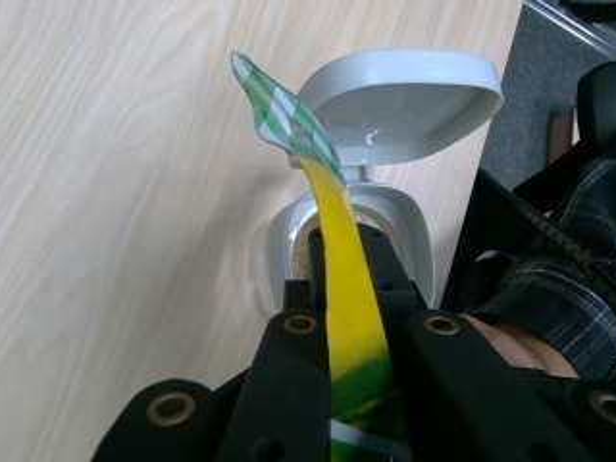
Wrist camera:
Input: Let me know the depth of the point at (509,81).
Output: It's about 1.170 metres away.
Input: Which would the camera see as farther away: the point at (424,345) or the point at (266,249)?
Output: Probably the point at (266,249).
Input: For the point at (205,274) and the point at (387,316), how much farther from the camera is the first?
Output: Something like 0.194 metres.
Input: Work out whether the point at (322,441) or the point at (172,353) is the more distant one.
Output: The point at (172,353).
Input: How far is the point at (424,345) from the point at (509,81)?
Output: Roughly 1.307 metres.
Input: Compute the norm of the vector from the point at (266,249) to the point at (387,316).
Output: Around 0.212 metres, point to point.
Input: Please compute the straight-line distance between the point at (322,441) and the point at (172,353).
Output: I'd say 0.240 metres.
